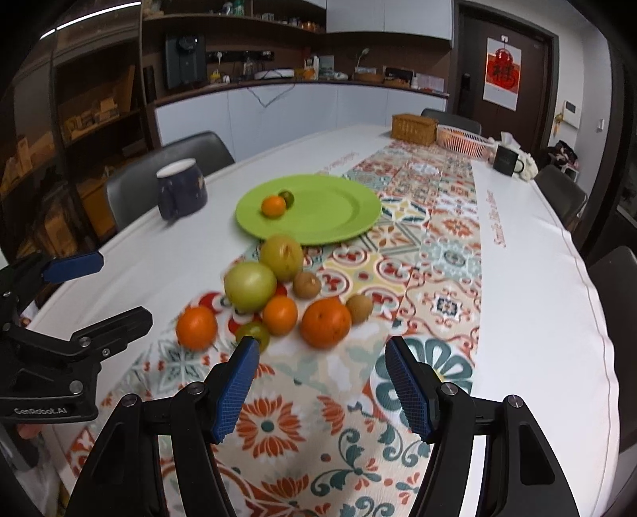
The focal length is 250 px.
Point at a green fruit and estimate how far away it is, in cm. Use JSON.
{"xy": [249, 284], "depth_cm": 21.1}
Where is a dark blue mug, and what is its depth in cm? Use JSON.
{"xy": [182, 185], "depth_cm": 34.6}
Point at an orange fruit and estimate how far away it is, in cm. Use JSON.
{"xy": [195, 329], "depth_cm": 18.4}
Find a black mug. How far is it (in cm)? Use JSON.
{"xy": [505, 162], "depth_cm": 61.8}
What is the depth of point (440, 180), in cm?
50.8
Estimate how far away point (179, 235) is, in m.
0.342
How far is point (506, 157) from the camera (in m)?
0.607
